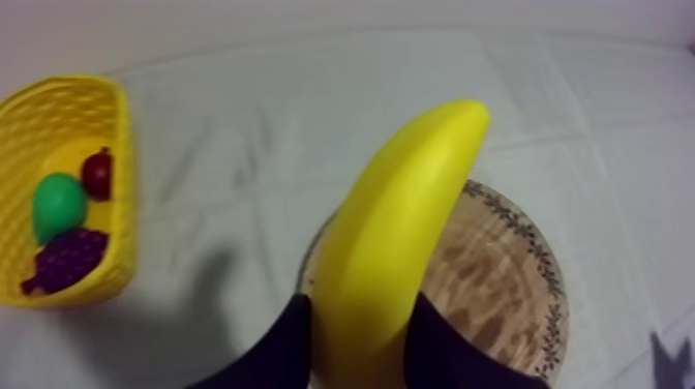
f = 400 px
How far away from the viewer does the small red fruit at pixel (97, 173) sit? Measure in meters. 0.384 meters
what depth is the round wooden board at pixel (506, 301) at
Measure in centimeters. 43.3 centimeters
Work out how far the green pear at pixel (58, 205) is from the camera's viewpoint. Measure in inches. 13.7 inches
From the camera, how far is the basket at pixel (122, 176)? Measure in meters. 0.319 meters
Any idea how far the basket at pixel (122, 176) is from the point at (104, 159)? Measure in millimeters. 108 millimeters
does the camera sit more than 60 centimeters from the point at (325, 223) No
